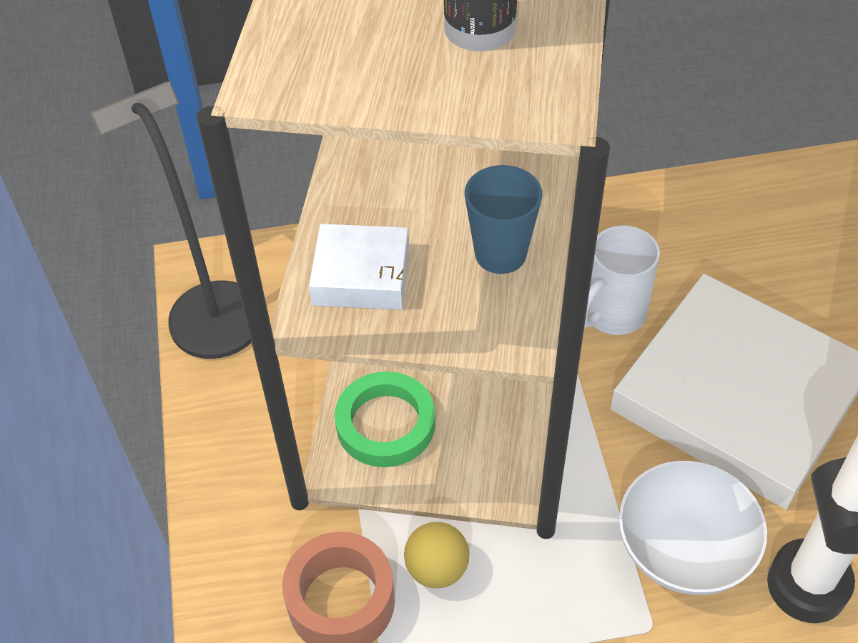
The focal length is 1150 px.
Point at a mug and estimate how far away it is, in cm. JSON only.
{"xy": [620, 292], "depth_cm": 131.7}
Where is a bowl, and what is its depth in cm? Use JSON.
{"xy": [692, 527], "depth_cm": 122.0}
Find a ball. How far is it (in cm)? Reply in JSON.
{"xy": [436, 554], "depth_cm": 114.2}
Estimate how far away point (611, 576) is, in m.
1.193
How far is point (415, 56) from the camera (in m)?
0.838
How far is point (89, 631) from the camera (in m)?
1.439
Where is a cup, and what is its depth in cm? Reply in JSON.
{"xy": [502, 202], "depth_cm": 106.6}
